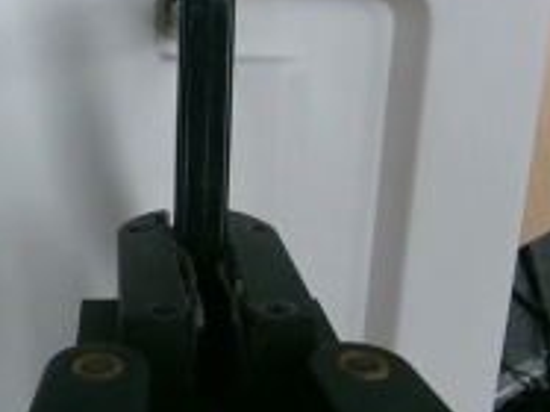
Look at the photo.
1. is the spot at pixel x=545, y=313 nearer to camera compared to the spot at pixel x=169, y=360
nope
2. Find the distance between the spot at pixel x=307, y=334 and the camera. Use inches.
I'd estimate 3.1 inches.
3. How far from the camera would you say the spot at pixel x=230, y=272 is? Use inches.
Approximately 3.6 inches.
4. Report the depth value at the spot at pixel x=316, y=386. Use inches.
Approximately 2.9 inches.
5. How far away from the viewer does the spot at pixel x=136, y=351 sit? Use inches.
Roughly 3.0 inches.
6. How far into the scene is the spot at pixel x=351, y=378, counting from the camera? Use inches.
About 2.9 inches.
